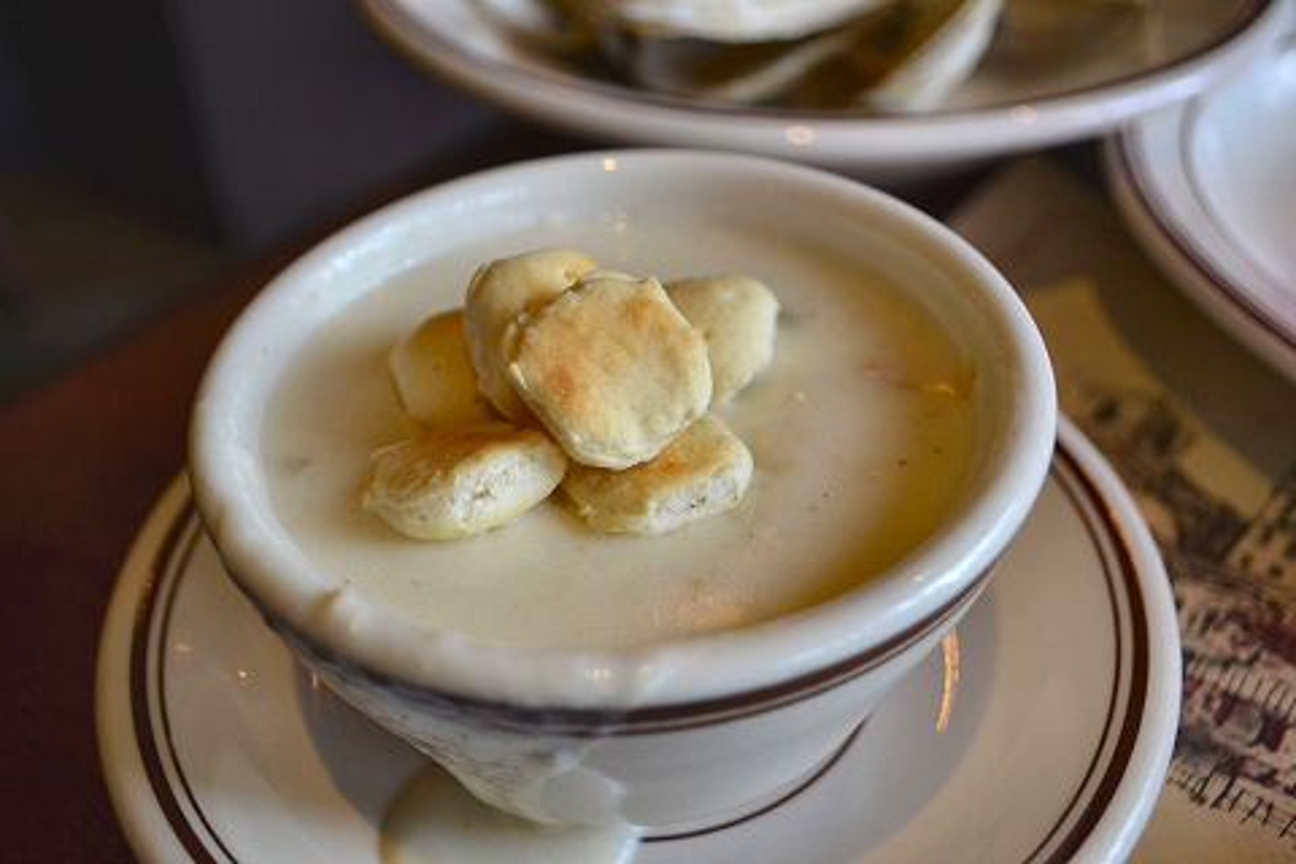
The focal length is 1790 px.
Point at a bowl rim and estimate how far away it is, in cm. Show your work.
Pixel: (676, 660)
Opposite edges: (214, 538), (1048, 457)
Apparent size = sqrt((1048 - 214)**2 + (538 - 457)**2) = 838 px
Real size ~ 10.0 cm
Distance = focal length * real size / apparent size = 1790 * 10.0 / 838 = 21.4 cm
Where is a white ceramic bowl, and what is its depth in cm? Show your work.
Pixel: (679, 687)
Opposite edges: (233, 565), (1051, 444)
Apparent size = sqrt((1051 - 233)**2 + (565 - 444)**2) = 827 px
Real size ~ 10.3 cm
Distance = focal length * real size / apparent size = 1790 * 10.3 / 827 = 22.3 cm
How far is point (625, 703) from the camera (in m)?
0.21
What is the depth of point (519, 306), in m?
0.24
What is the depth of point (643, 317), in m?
0.24
